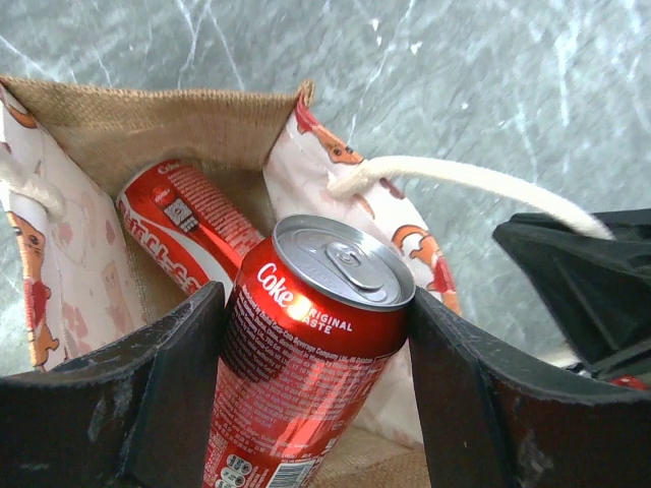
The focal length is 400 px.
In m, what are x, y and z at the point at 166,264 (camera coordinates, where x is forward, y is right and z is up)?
(0.253, -0.101, -0.011)

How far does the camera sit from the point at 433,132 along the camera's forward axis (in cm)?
34.3

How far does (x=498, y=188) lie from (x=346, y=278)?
86 mm

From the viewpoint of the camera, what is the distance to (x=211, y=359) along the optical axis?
114 millimetres

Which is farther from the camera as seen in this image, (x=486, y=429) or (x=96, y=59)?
(x=96, y=59)

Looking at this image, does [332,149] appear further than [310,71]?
No

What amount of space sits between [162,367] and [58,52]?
1.124ft

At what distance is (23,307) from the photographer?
292mm

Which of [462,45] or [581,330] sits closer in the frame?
[581,330]

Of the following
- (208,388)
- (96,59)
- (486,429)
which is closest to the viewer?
(486,429)

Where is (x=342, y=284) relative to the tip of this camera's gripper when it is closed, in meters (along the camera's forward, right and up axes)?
(-0.028, 0.004, 0.007)

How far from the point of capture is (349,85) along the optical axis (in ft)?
1.108

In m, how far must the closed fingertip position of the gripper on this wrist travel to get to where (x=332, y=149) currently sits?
0.082

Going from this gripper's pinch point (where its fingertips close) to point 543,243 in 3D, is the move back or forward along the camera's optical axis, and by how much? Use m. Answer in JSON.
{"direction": "forward", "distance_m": 0.032}

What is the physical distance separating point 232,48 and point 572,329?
315mm

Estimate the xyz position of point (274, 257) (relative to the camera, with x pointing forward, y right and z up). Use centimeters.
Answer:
(12.2, -1.5, -0.3)

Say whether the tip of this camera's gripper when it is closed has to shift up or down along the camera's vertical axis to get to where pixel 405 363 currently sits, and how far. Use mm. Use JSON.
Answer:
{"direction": "down", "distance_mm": 39}

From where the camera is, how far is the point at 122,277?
269mm

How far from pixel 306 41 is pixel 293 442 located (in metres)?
0.317

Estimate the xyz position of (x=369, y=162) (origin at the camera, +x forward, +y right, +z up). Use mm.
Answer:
(189, 21, 40)

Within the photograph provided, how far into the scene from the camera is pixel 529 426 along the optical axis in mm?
63

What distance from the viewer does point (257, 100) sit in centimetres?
18.8

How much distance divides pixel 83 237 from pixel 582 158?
1.317 ft

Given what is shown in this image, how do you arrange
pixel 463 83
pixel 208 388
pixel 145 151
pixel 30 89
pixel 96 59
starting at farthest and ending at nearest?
pixel 463 83, pixel 96 59, pixel 145 151, pixel 30 89, pixel 208 388

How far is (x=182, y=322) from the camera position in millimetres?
102

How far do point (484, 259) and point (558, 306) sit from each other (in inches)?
5.83

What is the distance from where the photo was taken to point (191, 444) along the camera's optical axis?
9.7 cm
